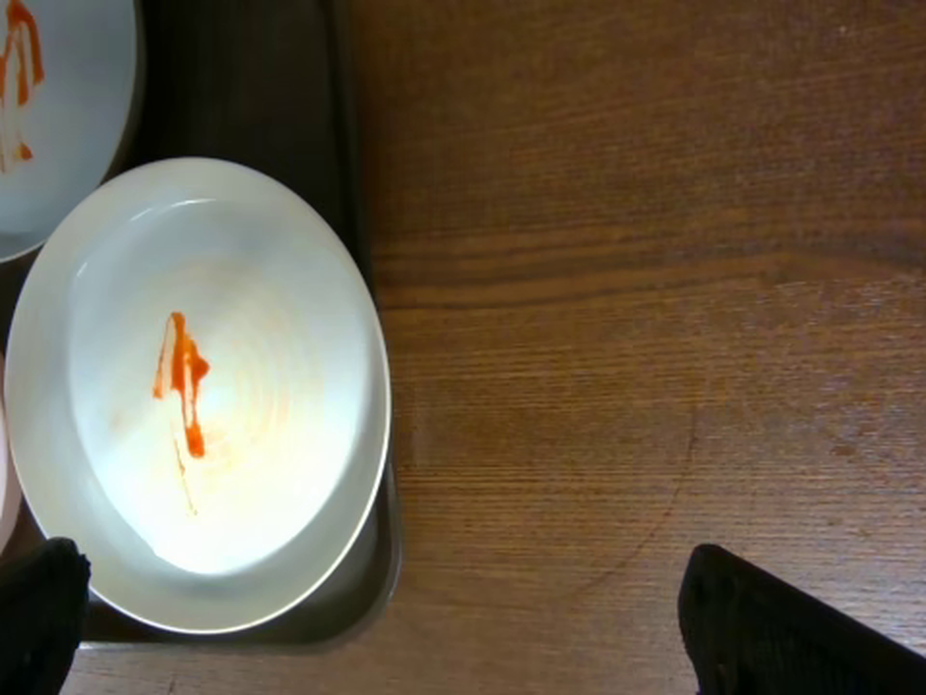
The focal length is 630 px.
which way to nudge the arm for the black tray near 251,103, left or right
Left.
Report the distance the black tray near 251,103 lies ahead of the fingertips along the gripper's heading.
22.1 centimeters.
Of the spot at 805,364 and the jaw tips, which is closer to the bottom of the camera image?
The jaw tips.
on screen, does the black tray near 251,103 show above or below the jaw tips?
Above.
